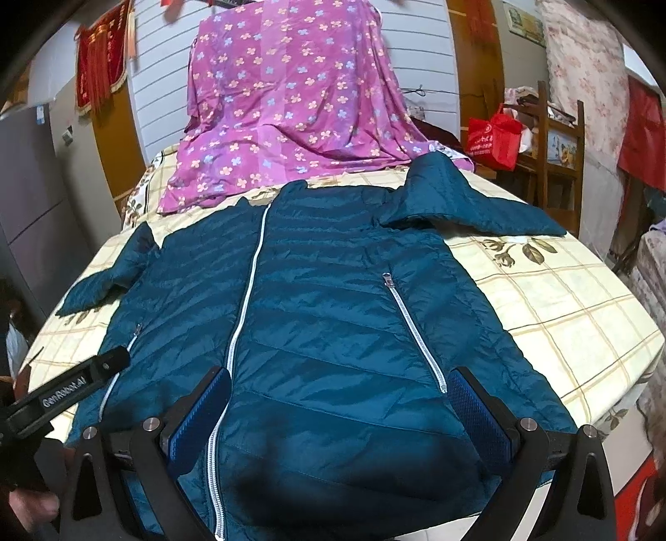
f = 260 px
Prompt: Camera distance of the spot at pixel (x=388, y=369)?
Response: Around 20.3 cm

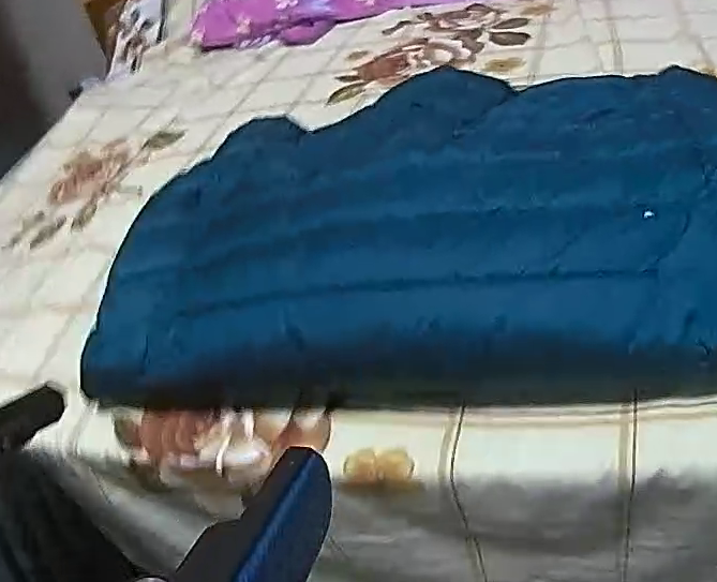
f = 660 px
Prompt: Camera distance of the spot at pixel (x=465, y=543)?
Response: Around 46.4 cm

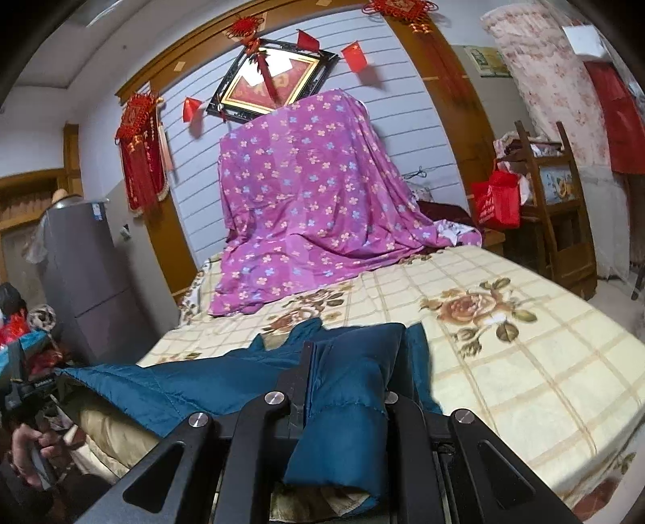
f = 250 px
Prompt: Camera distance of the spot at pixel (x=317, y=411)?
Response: Around 7.6 cm

